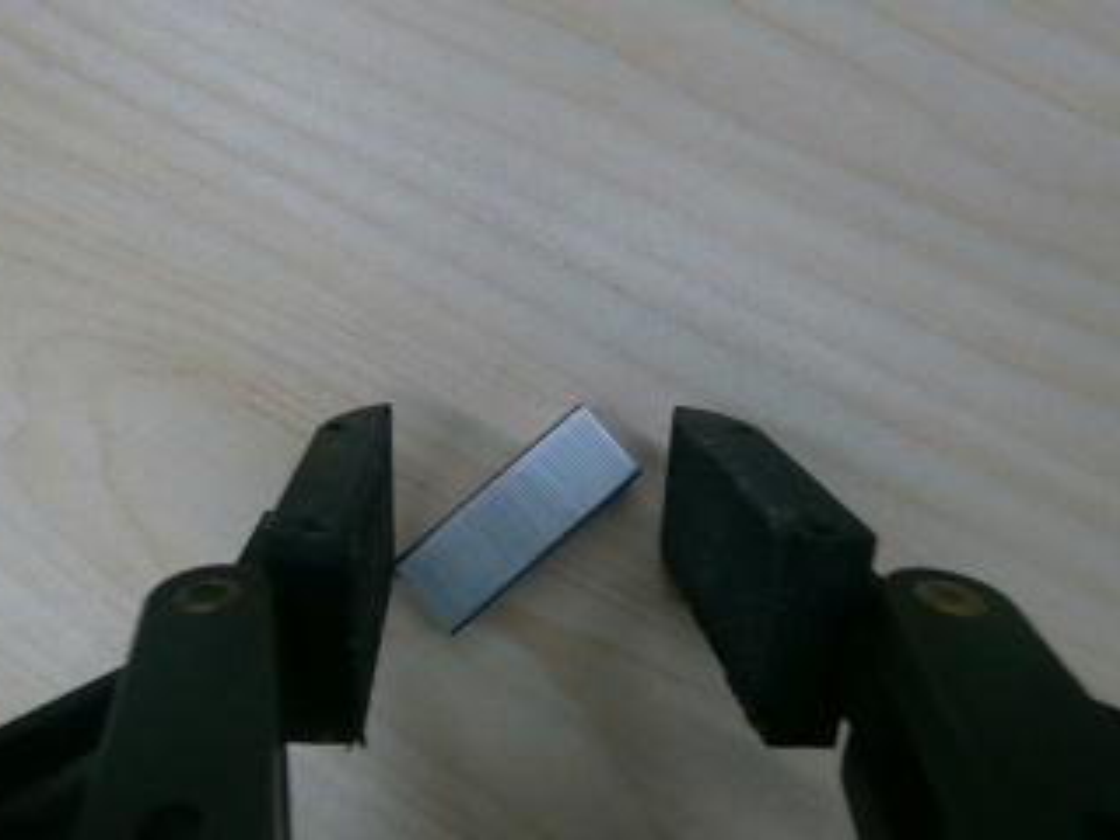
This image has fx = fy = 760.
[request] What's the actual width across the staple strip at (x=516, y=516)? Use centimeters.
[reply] 1.2 centimeters
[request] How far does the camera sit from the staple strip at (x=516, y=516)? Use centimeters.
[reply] 10.2 centimeters
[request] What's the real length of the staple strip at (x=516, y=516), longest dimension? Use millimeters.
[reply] 34 millimeters
